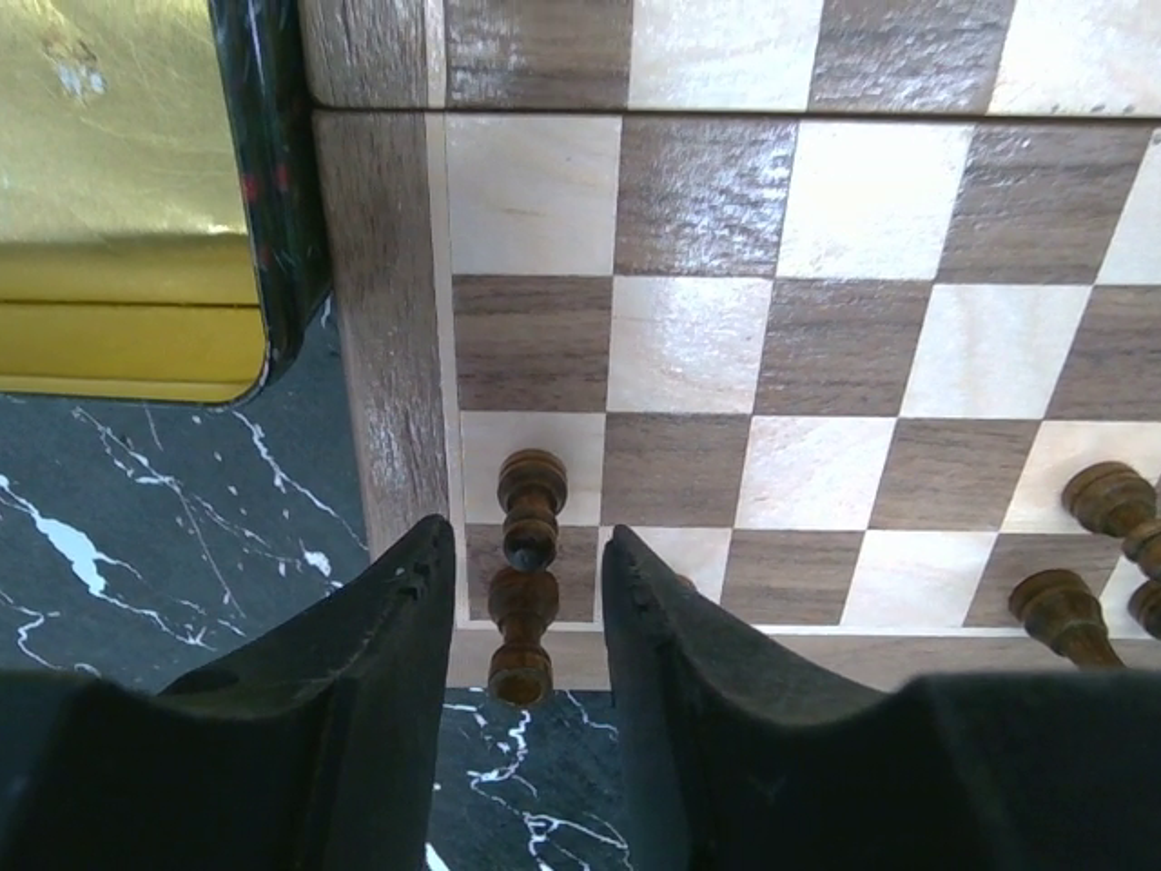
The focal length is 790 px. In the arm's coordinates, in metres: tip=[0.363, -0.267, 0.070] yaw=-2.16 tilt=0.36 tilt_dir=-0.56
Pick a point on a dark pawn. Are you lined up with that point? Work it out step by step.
Dark pawn: at (1109, 494)
Going straight down, the gripper lands at: (525, 513)
Offset right in the picture ≈ 0.123 m
Offset up in the picture ≈ -0.001 m
Picture right, in the arm's axes = (cos(yaw), sin(yaw)) = (cos(-2.16), sin(-2.16)) = (-0.556, -0.831)
Picture up, in the arm's axes = (-sin(yaw), cos(yaw)) = (0.831, -0.556)
Move = offset right × picture right + offset up × picture up = 0.123 × (-0.556, -0.831) + (-0.001) × (0.831, -0.556) = (-0.069, -0.102) m
New position = tip + move = (0.363, -0.267) + (-0.069, -0.102) = (0.294, -0.369) m
Length of the move = √((-0.069)² + (-0.102)²) = 0.123 m
Lined up (within 0.02 m)? 0.123 ≥ 0.02, so no
